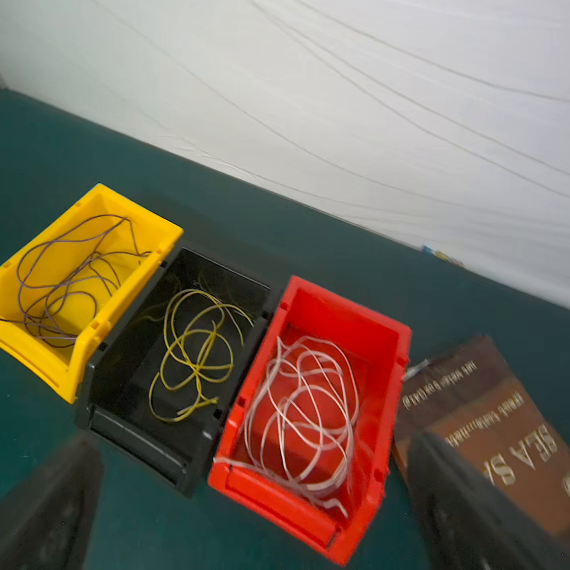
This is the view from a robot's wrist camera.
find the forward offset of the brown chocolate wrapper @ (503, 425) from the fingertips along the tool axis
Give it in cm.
16.9 cm
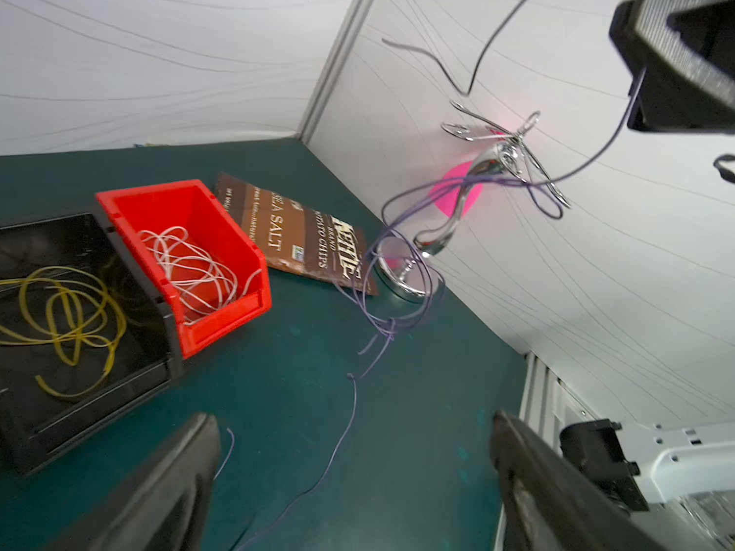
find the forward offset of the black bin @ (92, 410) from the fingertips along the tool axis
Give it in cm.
11.4 cm
